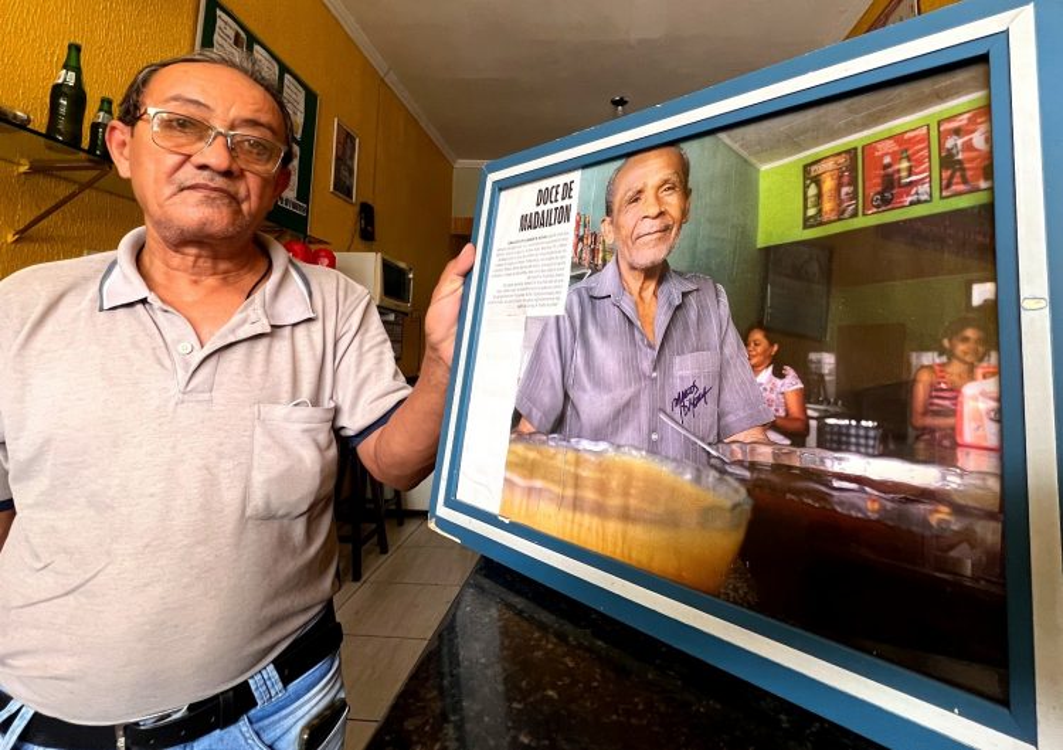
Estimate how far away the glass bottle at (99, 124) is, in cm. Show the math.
Edge pixels: (104, 96), (98, 157)
Actual size ≈ 16.0 cm
Size in pixels = √((104 − 98)² + (157 − 96)²) = 61 px
Focal length ≈ 510 px
Distance from the camera = focal length × actual size ÷ size in pixels = 510 × 16.0 ÷ 61 = 133.8 cm
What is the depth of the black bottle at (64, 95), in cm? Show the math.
Edge pixels: (74, 42), (63, 143)
Actual size ≈ 25.2 cm
Size in pixels = √((74 − 63)² + (143 − 42)²) = 102 px
Distance from the camera = focal length × actual size ÷ size in pixels = 510 × 25.2 ÷ 102 = 126.0 cm
